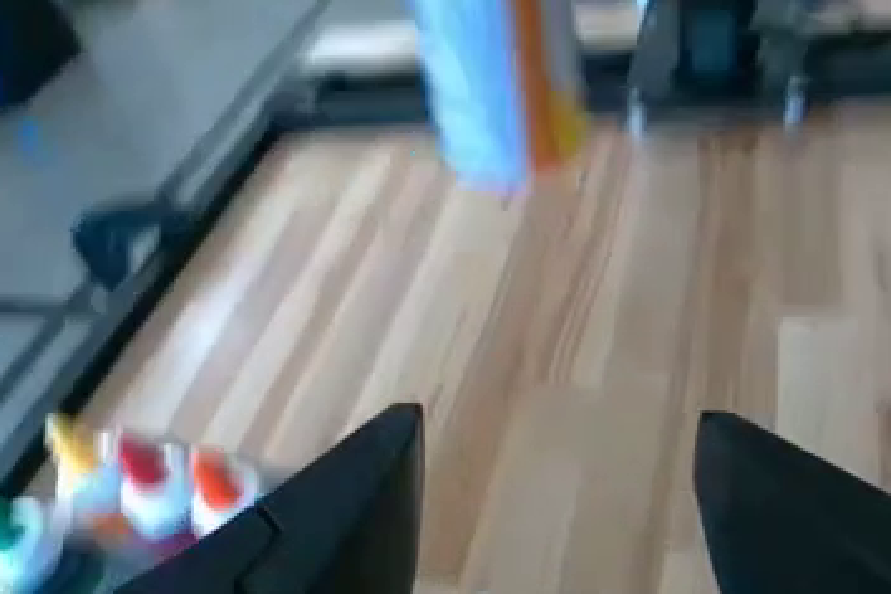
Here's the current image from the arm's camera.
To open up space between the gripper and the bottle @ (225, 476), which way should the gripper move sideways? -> right
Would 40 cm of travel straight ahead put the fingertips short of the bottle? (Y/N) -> N
